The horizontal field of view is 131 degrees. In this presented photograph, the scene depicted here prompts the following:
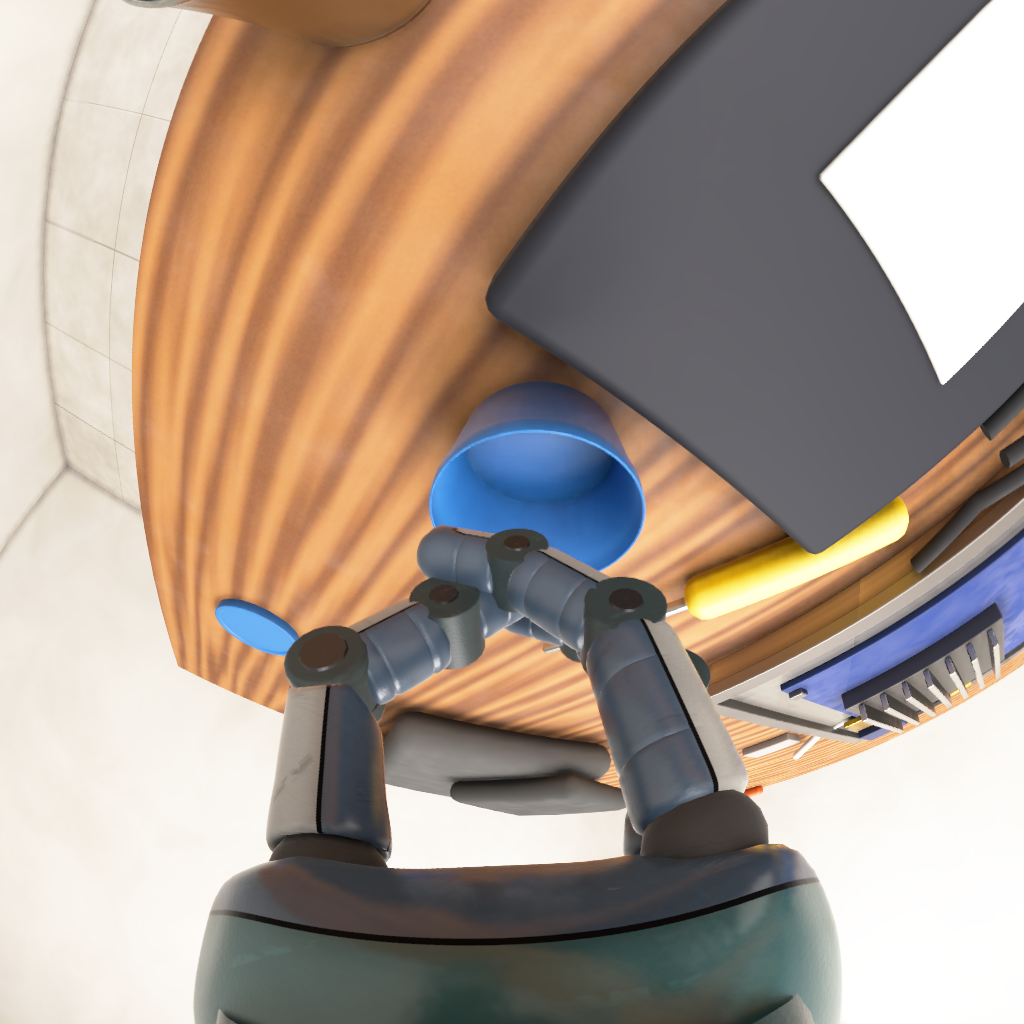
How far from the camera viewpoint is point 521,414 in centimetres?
16.0

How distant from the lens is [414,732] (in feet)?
1.54

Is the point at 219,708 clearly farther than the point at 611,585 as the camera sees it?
Yes

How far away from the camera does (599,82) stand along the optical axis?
0.324ft

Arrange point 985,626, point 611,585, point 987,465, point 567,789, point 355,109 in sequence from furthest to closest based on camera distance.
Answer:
point 567,789, point 985,626, point 987,465, point 355,109, point 611,585

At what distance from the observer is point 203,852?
96.2 cm

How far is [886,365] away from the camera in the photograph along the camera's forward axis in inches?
4.97

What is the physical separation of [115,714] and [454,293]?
186.0 centimetres

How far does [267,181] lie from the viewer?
0.12m

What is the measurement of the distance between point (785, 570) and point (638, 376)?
0.544ft

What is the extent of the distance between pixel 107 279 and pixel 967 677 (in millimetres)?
2021

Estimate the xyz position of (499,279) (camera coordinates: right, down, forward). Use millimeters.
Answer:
(-4, -75, 131)

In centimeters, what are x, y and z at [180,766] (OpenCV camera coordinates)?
(-118.7, 91.2, 110.4)

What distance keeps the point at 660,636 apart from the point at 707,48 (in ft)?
0.50

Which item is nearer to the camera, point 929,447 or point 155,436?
point 929,447

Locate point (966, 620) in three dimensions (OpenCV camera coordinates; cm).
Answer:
(44.2, 10.6, 26.4)

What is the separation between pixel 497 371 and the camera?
187 millimetres

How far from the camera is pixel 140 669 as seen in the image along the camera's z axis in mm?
1202

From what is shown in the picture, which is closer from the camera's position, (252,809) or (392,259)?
(392,259)

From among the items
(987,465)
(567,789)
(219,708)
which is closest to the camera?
(987,465)

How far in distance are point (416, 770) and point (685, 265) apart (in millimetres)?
655

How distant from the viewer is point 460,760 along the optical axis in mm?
481

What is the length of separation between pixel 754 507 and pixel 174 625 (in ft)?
2.02
